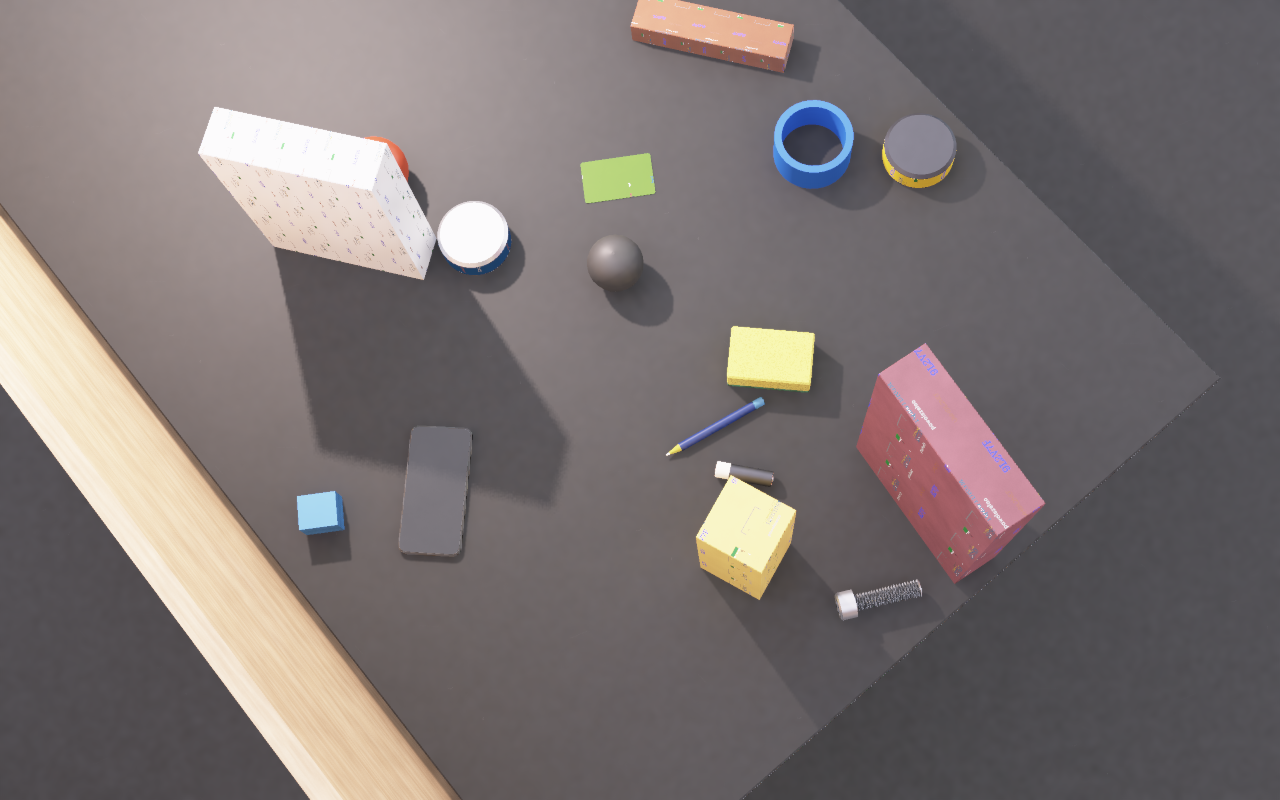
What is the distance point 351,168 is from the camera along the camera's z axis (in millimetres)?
1596

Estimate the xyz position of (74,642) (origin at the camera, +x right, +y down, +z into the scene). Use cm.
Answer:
(-97.6, 41.9, 265.2)

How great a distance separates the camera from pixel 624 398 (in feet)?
5.89

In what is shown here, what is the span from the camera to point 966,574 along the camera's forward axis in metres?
1.69

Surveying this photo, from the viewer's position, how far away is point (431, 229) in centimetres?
183.3

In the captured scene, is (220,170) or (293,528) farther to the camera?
(293,528)

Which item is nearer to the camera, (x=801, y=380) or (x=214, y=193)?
(x=801, y=380)

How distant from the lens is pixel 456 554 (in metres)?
1.75

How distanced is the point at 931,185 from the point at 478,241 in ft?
1.79

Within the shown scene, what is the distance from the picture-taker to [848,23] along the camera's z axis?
1.91m

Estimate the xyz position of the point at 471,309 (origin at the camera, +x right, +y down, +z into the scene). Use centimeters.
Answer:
(-20.1, -10.8, 183.6)

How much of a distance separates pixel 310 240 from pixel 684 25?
52.3 centimetres

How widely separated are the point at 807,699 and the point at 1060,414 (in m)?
0.44

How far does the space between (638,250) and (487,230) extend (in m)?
0.18

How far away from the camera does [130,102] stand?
1.94m

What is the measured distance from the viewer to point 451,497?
69.62 inches

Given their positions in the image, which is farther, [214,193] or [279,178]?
[214,193]
